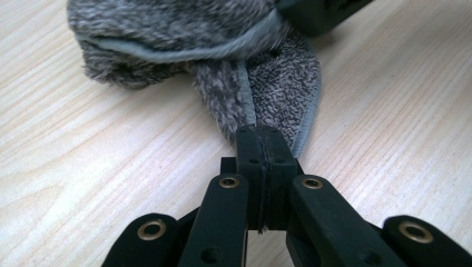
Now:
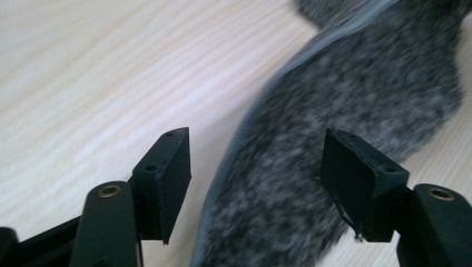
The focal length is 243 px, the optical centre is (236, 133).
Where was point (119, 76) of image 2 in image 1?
[6, 77]
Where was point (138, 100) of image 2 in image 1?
[19, 101]
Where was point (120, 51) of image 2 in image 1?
[14, 52]
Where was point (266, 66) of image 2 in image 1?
hidden
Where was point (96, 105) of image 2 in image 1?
out of view
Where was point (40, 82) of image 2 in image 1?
out of view
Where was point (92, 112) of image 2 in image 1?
out of view
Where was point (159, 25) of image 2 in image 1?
[62, 20]
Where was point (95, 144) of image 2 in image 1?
out of view
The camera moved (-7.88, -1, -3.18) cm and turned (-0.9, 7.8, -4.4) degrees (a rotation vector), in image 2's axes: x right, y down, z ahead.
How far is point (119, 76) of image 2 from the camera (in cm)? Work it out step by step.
Match in image 1: (6, 77)
Lens distortion: small
Corrected for the turn = (6, 77) rotated by (0.9, -7.8, 4.4) degrees = (-62, 42)
Parallax in x = -62 - 119 = -181 px
Pixels from centre = -62 - 236 = -298 px
Depth = (focal length × move right - pixels from centre × move ahead) / parallax = (243 × (-7.88) - (-298) × (-3.18)) / (-181) = (-1914.84 - 947.64) / (-181) = -2862.48 / (-181) = 15.8 cm
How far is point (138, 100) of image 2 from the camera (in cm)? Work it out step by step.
Match in image 1: (19, 101)
Lens distortion: small
Corrected for the turn = (19, 101) rotated by (0.9, -7.8, 4.4) degrees = (-46, 72)
Parallax in x = -46 - 138 = -184 px
Pixels from centre = -46 - 236 = -282 px
Depth = (focal length × move right - pixels from centre × move ahead) / parallax = (243 × (-7.88) - (-282) × (-3.18)) / (-184) = (-1914.84 - 896.76) / (-184) = -2811.6 / (-184) = 15.3 cm
